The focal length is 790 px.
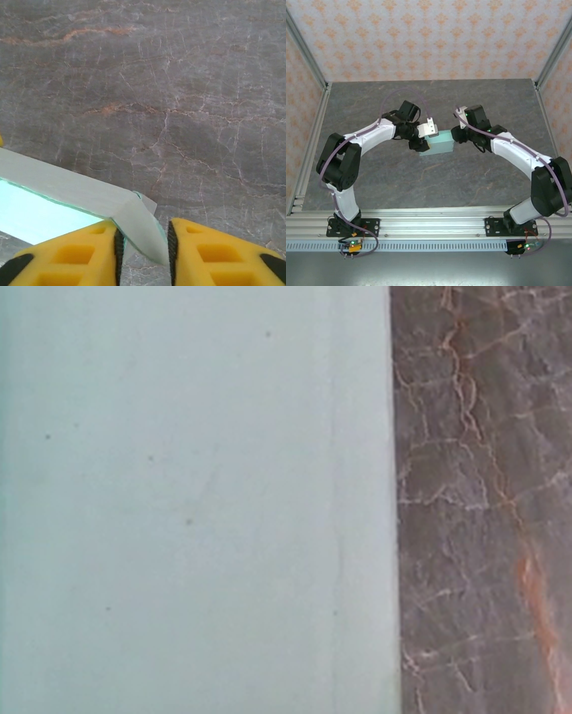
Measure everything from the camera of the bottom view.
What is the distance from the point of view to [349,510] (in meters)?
0.08

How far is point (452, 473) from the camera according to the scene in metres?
0.18

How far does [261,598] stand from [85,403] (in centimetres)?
2.4

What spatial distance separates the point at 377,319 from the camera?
0.270 ft

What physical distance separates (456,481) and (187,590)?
4.73 inches

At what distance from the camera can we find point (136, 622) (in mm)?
70

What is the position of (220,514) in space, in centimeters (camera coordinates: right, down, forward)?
(-0.6, 0.1, 7.4)

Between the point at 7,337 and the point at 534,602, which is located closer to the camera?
the point at 7,337

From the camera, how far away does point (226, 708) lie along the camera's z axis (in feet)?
0.23

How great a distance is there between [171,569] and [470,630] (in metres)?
0.12

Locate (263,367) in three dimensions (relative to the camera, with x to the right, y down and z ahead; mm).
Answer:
(-2, -13, 78)

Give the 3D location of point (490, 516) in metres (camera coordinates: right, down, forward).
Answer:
(0.044, 0.004, 0.181)

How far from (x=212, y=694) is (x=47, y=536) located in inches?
0.81

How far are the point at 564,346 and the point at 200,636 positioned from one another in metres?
0.15

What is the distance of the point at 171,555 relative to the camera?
0.07 meters

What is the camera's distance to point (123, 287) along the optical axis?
0.250ft

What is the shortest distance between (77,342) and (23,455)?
0.040ft

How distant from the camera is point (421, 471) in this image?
7.15 inches

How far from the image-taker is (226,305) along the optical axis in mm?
78

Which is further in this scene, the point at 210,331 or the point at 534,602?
the point at 534,602
